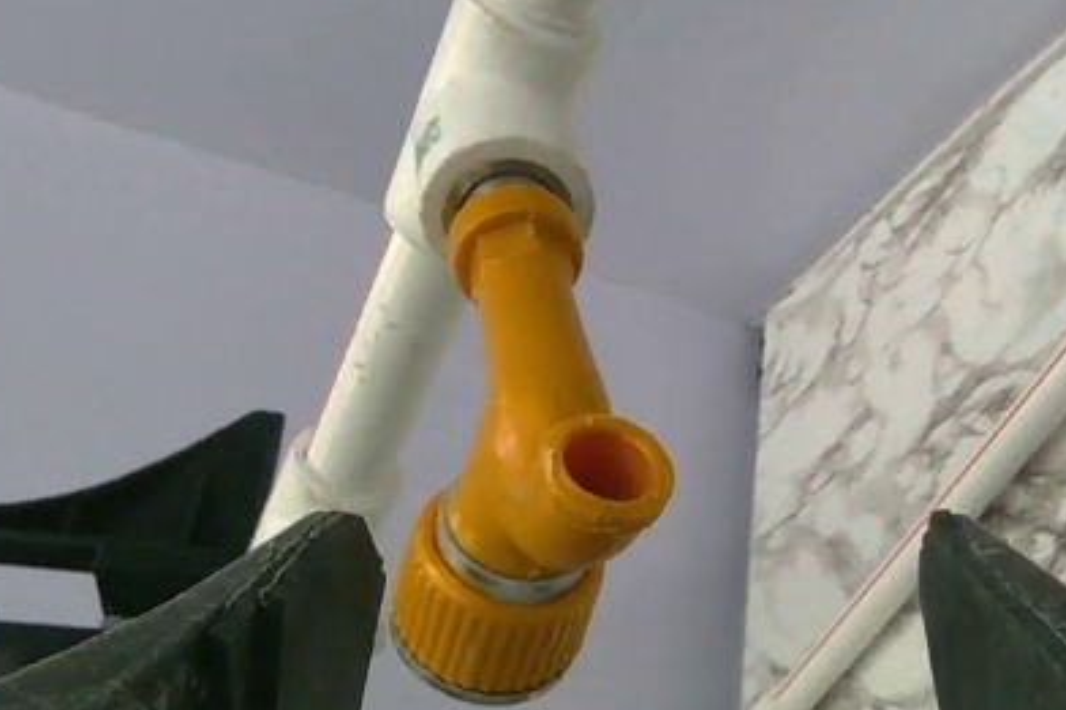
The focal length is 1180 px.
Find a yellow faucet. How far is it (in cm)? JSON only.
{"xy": [564, 488], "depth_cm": 17.7}
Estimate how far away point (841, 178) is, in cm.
89.1
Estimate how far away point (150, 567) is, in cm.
38.7
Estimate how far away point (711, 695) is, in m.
0.931
